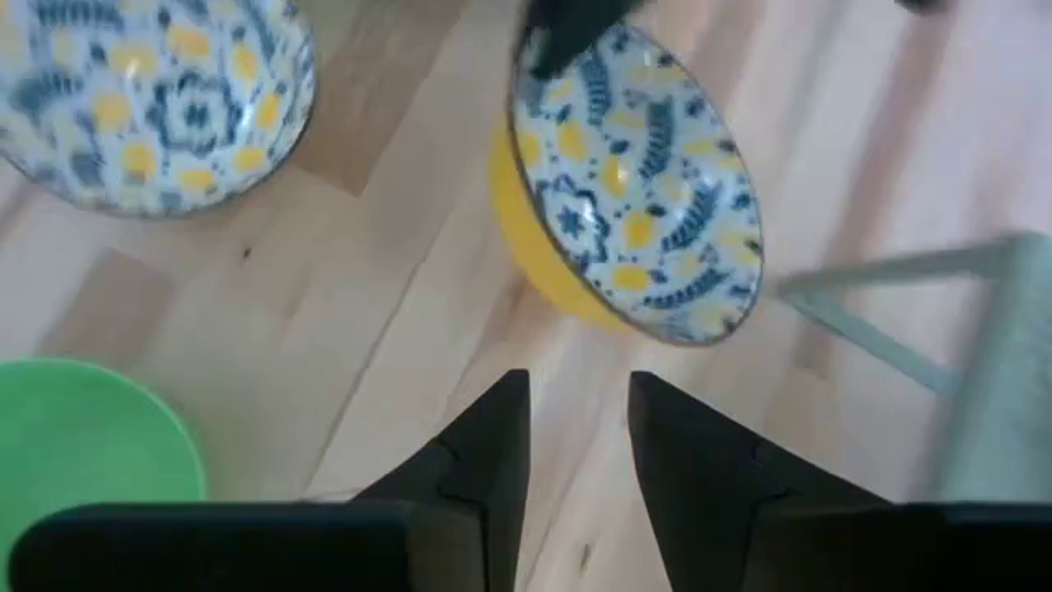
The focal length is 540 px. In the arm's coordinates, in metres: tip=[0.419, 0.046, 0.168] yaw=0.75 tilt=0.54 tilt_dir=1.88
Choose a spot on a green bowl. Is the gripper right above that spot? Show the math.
Green bowl: at (96, 443)
Where the gripper would land: (464, 379)
Error right in the image ≈ -0.164 m
Error up in the image ≈ -0.028 m
Image right, in the arm's axes = (cos(yaw), sin(yaw)) = (cos(0.75), sin(0.75)) = (0.732, 0.682)
Image up, in the arm's axes = (-sin(yaw), cos(yaw)) = (-0.682, 0.732)
Move = error right × image right + error up × image up = -0.164 × (0.732, 0.682) + (-0.028) × (-0.682, 0.732) = (-0.101, -0.132) m
Target = tip + move = (0.419, 0.046) + (-0.101, -0.132) = (0.318, -0.086) m
Length of the move = √((-0.101)² + (-0.132)²) = 0.166 m
Lined up (within 0.02 m)? 0.166 ≥ 0.02, so no
